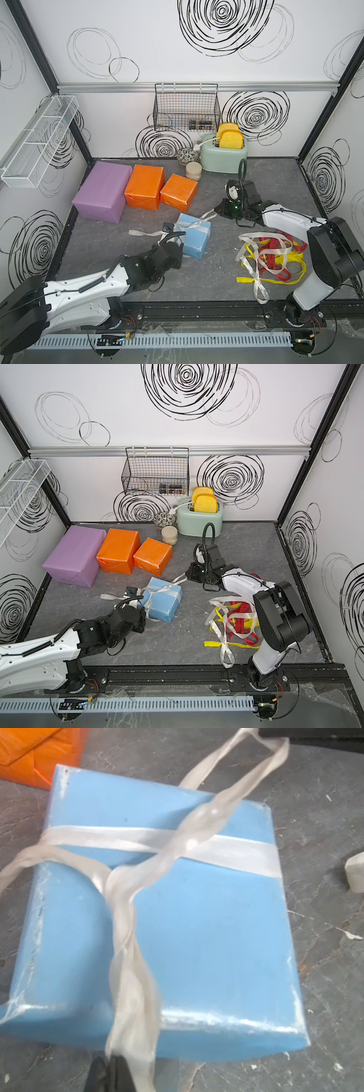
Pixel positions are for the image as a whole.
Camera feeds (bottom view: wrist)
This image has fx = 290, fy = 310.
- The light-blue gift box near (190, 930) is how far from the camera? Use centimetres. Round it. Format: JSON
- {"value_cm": 14}
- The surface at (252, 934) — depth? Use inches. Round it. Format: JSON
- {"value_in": 6}
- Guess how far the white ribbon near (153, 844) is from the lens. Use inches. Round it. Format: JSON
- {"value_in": 6}
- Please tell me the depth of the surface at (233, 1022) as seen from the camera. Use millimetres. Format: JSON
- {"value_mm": 136}
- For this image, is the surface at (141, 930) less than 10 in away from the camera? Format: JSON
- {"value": true}
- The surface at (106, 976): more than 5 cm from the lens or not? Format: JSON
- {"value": true}
